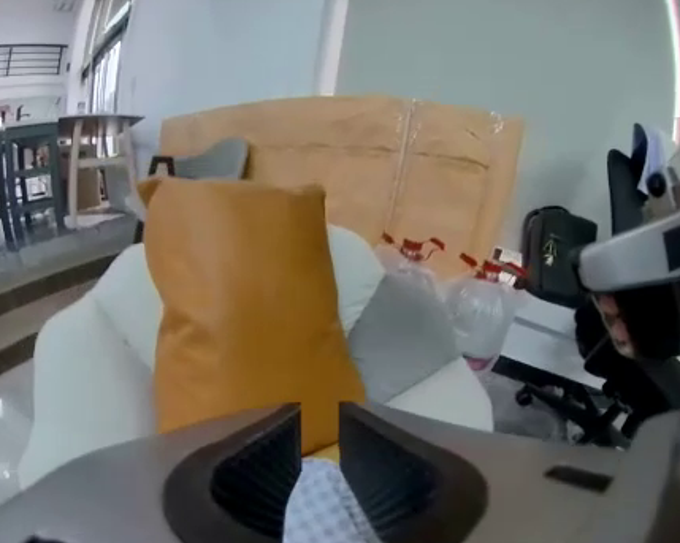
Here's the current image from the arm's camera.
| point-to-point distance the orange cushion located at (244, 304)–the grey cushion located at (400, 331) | 35.9 centimeters |
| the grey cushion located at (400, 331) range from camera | 52.8 centimeters |
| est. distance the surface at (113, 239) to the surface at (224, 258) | 144.8 centimeters |
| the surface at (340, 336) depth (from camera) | 39.9 centimeters |
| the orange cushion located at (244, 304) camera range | 30.4 centimeters |
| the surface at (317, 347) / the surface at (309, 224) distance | 20.8 centimeters |
